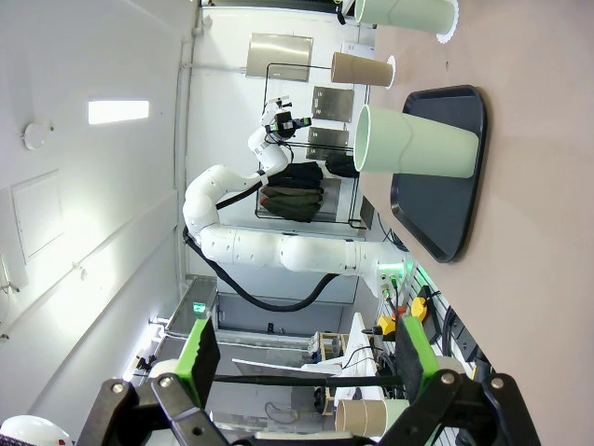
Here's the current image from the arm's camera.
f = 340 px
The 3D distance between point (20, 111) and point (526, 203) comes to 2307 mm.
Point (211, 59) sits 4246 mm from the camera.
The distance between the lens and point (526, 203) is 300 mm.
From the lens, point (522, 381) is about 262 mm away.
